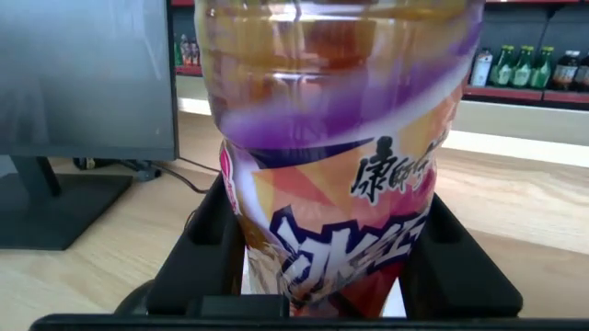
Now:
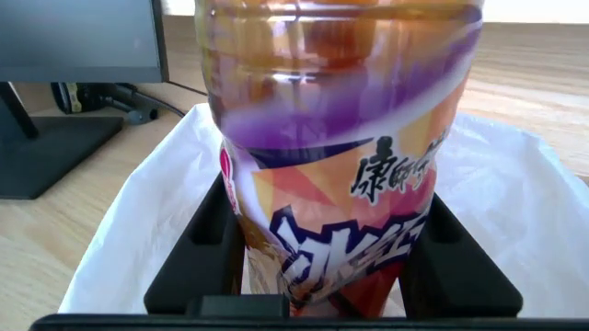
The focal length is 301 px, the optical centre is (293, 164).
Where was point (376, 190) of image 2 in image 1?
on the gripper
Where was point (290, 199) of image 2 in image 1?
moved
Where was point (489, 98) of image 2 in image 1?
hidden
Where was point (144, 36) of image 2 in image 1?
[162, 126]
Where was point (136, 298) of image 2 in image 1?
hidden
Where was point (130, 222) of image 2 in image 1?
hidden
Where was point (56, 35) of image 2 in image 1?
[95, 124]
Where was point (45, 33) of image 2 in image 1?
[86, 122]
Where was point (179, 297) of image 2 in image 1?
on the gripper
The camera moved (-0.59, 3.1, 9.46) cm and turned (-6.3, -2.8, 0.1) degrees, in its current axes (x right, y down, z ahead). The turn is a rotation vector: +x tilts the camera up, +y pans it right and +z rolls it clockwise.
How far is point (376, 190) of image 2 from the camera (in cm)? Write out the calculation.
Match in image 1: it moves with the camera, so can't triangulate
Depth ≈ 6.5 cm
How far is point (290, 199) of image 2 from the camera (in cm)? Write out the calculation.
Match in image 1: it moved, so can't triangulate
Depth ≈ 6.7 cm
